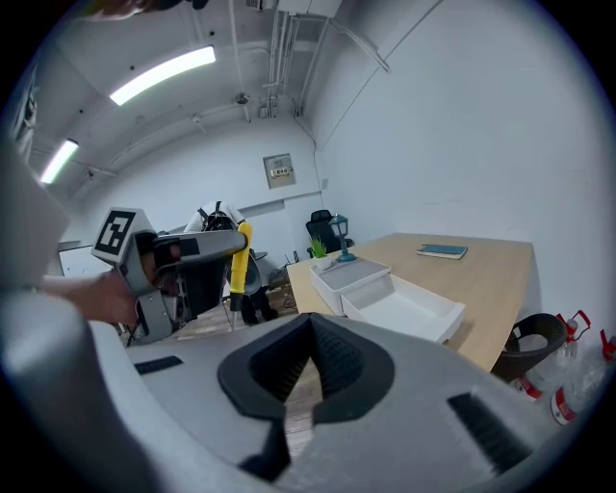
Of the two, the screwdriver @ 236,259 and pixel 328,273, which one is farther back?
Pixel 328,273.

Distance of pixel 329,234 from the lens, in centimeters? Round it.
It's 236cm away.

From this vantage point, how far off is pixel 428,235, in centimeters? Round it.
Close to 86cm.

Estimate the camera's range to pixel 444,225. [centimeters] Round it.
It's about 76cm away.

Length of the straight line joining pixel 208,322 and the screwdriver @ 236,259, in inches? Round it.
About 96in, straight-line.

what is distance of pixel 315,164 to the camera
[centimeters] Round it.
Close to 241cm.

